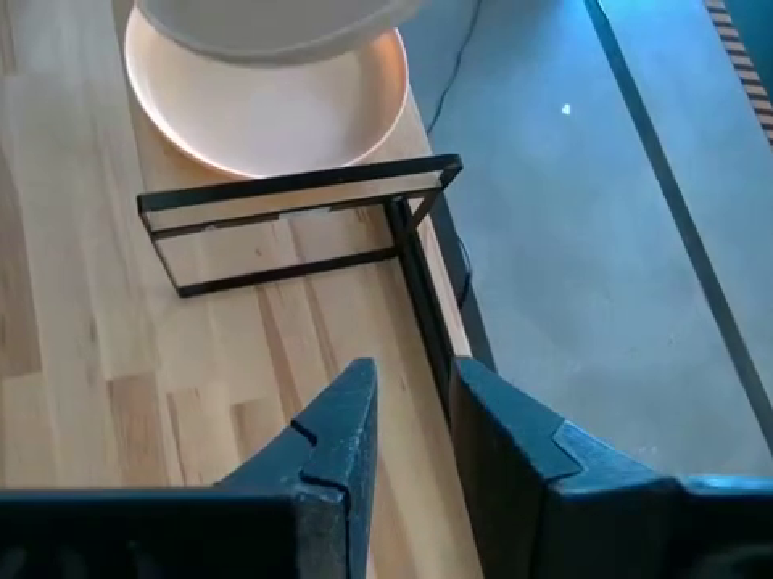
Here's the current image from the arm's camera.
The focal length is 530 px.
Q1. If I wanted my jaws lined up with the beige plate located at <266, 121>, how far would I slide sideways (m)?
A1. It's 0.080 metres to the left.

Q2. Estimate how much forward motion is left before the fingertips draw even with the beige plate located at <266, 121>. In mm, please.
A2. About 278 millimetres.

